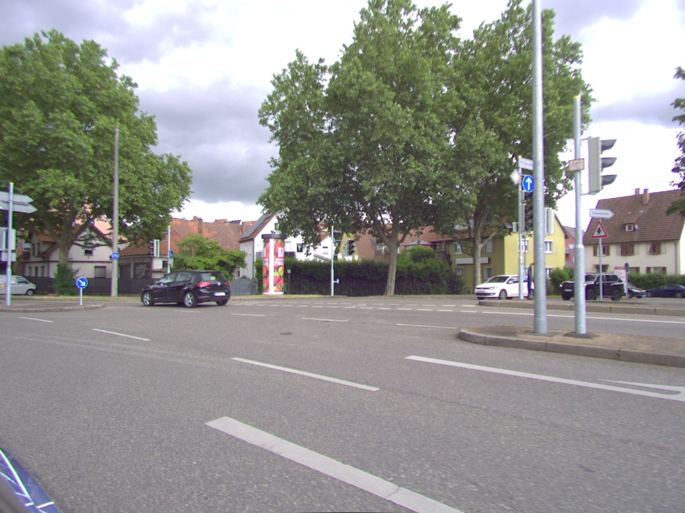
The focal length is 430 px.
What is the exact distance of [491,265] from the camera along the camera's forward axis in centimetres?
4508

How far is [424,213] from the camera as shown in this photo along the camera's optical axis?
2825cm

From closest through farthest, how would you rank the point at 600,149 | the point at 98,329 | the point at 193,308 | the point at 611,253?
the point at 600,149
the point at 98,329
the point at 193,308
the point at 611,253

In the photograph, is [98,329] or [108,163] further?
[108,163]

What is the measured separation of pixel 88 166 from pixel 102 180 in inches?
58.7

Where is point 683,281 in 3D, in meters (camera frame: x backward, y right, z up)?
(-46.15, 37.39, -2.69)

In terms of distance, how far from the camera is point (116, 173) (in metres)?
30.2

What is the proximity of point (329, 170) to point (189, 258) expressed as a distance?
1256 centimetres

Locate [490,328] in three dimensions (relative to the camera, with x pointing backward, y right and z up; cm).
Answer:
(-815, 284, -134)

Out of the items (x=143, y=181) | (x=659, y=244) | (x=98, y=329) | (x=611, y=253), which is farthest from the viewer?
(x=611, y=253)

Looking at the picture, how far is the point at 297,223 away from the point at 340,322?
1717 centimetres

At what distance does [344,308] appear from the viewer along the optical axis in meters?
14.3

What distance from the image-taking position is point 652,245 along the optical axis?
167ft

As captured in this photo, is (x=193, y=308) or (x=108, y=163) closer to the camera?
(x=193, y=308)

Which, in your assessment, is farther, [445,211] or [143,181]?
[143,181]

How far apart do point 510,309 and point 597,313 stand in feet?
7.35

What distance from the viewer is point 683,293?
4440 cm

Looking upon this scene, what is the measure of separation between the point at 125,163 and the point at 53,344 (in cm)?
2633

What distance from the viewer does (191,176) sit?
125 ft

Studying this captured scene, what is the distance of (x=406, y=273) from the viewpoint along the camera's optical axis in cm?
3887

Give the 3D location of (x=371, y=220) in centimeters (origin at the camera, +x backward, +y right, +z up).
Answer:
(-3608, 244, 299)

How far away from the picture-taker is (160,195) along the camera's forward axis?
3418cm

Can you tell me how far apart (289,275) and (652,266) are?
144 feet
